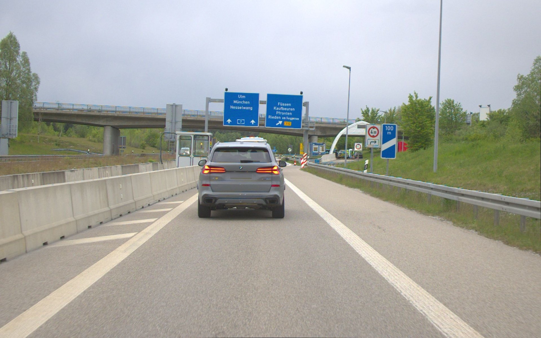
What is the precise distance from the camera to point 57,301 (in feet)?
32.0

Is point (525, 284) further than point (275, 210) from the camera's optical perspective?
No

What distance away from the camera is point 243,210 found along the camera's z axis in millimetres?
21241

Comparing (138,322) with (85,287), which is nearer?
(138,322)

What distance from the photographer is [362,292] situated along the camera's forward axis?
10683 millimetres

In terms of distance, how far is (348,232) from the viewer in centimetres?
1854

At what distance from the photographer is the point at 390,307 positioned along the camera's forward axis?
9627 mm

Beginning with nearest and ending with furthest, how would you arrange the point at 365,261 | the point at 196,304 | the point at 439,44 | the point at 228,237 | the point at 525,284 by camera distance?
the point at 196,304, the point at 525,284, the point at 365,261, the point at 228,237, the point at 439,44

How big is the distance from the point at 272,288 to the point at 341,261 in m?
2.98

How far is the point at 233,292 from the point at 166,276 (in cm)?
166

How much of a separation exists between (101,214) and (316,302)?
999cm

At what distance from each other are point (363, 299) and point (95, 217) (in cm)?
941

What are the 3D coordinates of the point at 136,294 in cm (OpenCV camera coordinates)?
(-141, 136, 1031)

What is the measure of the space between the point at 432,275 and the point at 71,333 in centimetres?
549

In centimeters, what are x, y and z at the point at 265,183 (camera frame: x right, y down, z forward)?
(-7, 38, 2079)

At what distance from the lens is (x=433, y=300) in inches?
398

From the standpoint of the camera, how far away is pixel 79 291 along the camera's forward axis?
1043 centimetres

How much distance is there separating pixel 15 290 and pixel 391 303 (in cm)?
402

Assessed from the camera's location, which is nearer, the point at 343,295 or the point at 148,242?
the point at 343,295

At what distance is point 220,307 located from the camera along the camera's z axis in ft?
31.2

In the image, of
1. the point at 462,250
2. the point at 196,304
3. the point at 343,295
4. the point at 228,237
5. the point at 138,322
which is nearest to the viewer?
the point at 138,322

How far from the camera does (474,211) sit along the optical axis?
2182cm

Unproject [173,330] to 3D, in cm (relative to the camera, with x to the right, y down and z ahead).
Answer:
(-81, 140, 824)
